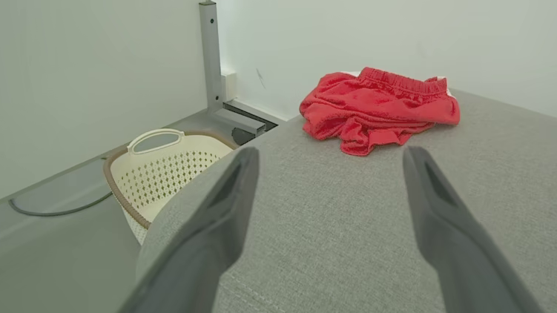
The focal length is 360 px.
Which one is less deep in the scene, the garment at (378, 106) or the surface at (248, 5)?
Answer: The garment at (378, 106) is in front.
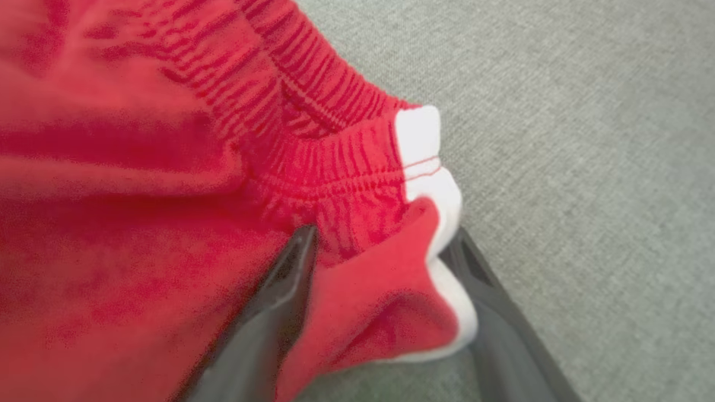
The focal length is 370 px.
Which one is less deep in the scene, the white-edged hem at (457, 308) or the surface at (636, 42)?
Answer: The white-edged hem at (457, 308) is in front.
